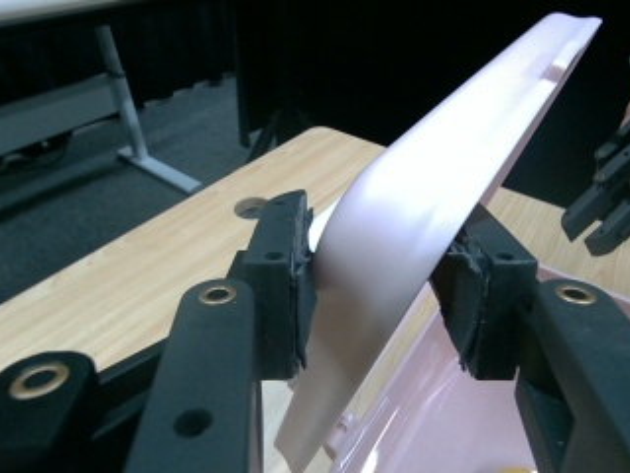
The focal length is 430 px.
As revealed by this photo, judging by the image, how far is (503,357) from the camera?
0.082 meters

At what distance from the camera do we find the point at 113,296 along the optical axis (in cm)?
45.0

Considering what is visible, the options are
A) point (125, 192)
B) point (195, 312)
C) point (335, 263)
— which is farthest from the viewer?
point (125, 192)

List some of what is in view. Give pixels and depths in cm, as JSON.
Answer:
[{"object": "hinged lid", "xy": [453, 168], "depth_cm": 8.8}]

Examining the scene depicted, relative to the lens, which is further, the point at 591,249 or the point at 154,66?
the point at 154,66

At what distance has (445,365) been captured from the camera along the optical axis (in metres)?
0.360

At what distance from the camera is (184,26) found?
2.236 m

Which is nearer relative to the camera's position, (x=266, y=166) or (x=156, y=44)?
(x=266, y=166)

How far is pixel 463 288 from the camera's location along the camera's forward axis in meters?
0.086

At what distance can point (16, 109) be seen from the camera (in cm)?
150.6

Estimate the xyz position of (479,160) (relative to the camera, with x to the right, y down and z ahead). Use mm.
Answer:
(35, -16, 89)

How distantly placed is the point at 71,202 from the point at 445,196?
1.861 metres

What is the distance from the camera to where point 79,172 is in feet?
6.043

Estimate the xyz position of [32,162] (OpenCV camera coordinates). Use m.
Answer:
(-1.223, -0.321, 1.902)

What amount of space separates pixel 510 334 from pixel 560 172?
3.685ft

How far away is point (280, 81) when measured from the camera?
144.3 cm

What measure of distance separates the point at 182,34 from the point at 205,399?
2534 mm

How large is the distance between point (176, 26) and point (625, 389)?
252.9cm
